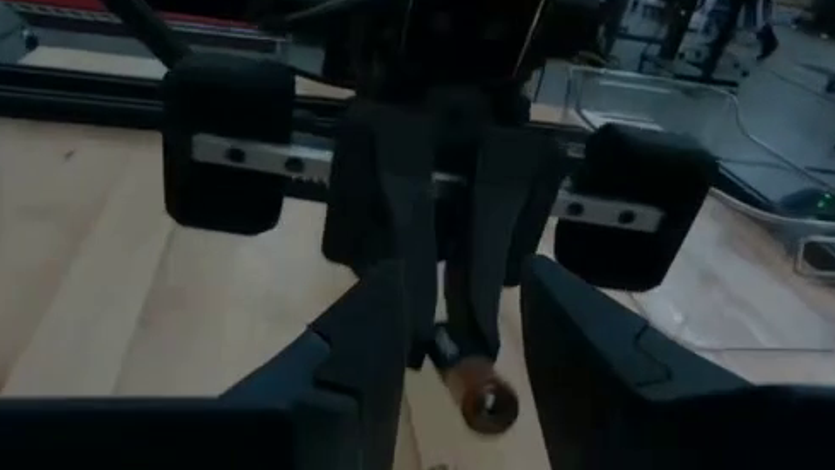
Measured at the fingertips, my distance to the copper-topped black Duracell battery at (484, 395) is 2.2 cm.
